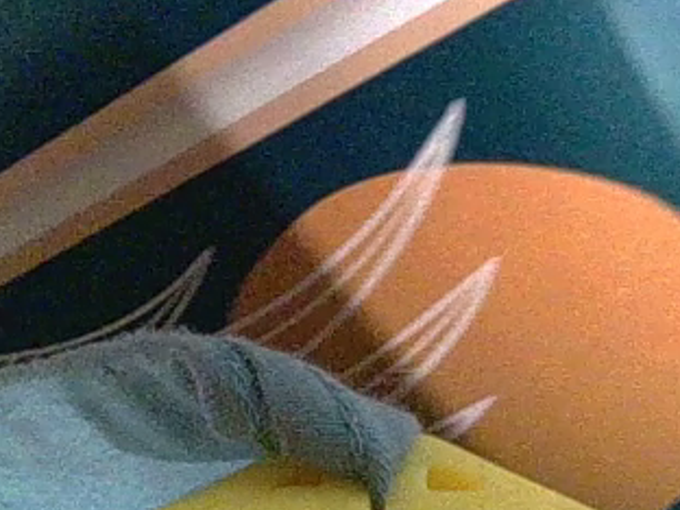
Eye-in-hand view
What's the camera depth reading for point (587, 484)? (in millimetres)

410 mm

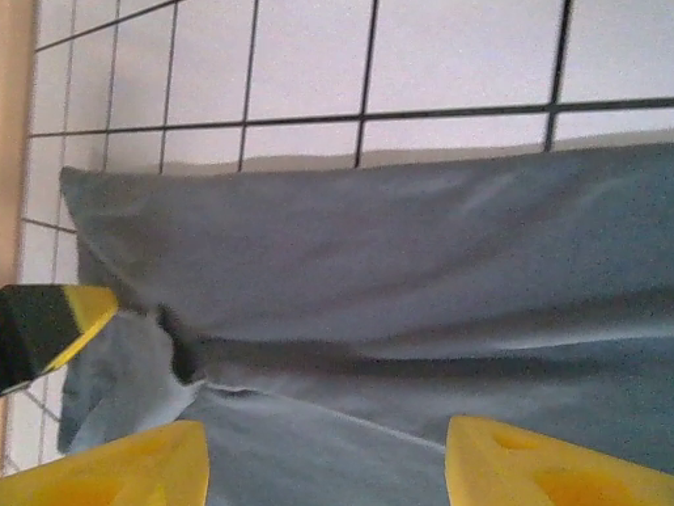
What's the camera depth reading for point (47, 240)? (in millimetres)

555 mm

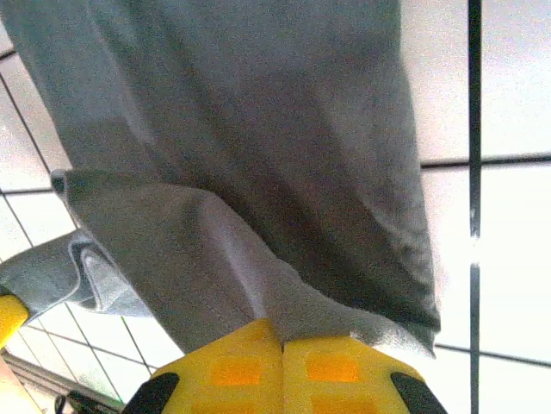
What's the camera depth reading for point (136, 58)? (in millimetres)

176 mm

